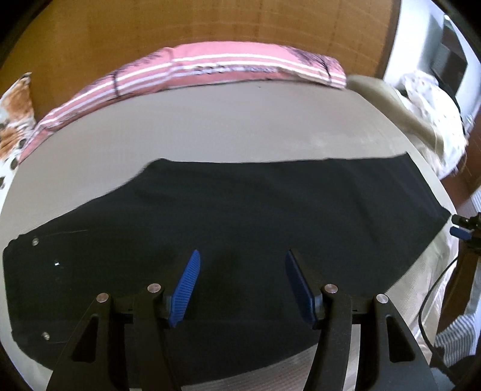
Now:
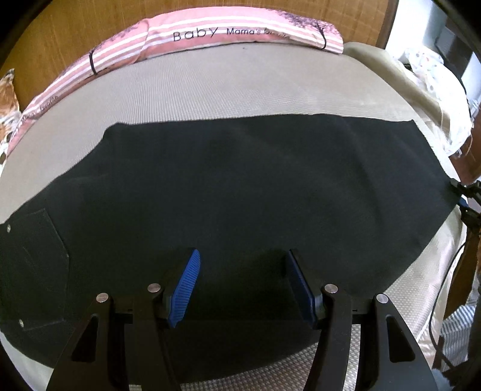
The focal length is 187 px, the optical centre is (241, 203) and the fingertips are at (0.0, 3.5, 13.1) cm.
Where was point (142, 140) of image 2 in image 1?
[181, 176]
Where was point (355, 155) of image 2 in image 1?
[356, 193]
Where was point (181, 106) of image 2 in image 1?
[205, 143]
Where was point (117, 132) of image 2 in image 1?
[160, 167]
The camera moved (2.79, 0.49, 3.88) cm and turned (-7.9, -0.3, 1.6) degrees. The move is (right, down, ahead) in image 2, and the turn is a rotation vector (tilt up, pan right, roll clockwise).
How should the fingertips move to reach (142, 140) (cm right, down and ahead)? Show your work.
In image 1: (181, 176)
Lens distortion: too large to triangulate
Depth by eye ≈ 15.9 cm
Right of the camera ≈ -9.8 cm
Down from the camera ≈ -6.3 cm
From the fingertips = (right, down, depth) - fingertips = (-9.8, -6.3, 15.9) - (0.0, 3.5, 13.1) = (-9.8, -9.8, 2.8) cm
Would closing now pinch that exact spot? no
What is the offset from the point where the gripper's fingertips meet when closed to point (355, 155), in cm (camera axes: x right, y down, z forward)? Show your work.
In image 1: (356, 193)
Lens distortion: too large to triangulate
Depth by eye ≈ 17.7 cm
Right of the camera ≈ 12.8 cm
Down from the camera ≈ -5.5 cm
From the fingertips = (right, down, depth) - fingertips = (12.8, -5.5, 17.7) - (0.0, 3.5, 13.1) = (12.8, -9.0, 4.6) cm
Would closing now pinch that exact spot? no
